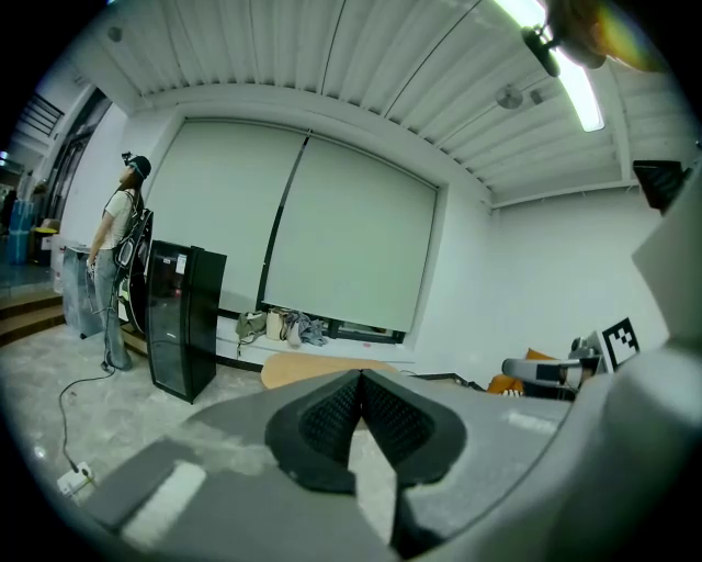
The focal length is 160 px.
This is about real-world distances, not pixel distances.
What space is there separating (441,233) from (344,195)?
3.649ft

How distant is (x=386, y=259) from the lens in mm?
1714

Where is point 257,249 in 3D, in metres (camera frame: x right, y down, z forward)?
(-0.915, -0.326, 1.416)

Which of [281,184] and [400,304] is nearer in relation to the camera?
[281,184]

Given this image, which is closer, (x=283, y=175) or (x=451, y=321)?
(x=283, y=175)

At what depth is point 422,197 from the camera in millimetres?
1744

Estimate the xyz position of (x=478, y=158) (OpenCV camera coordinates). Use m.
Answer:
(1.414, -1.429, 1.340)

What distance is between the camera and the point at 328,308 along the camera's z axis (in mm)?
1652

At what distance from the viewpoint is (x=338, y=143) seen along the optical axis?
145.2 centimetres

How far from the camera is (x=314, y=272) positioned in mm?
1588

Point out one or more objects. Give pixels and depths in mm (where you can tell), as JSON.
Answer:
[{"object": "person", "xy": [111, 266]}, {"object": "tan strip", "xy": [303, 369], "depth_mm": 942}]

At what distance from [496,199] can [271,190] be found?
9.060 feet

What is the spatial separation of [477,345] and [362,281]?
1733mm

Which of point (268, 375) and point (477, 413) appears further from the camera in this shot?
point (268, 375)

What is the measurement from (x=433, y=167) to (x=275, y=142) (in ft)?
5.61

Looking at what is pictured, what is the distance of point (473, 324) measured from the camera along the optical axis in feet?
6.21

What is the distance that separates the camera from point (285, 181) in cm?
140.6

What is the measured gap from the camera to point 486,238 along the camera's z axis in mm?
1849
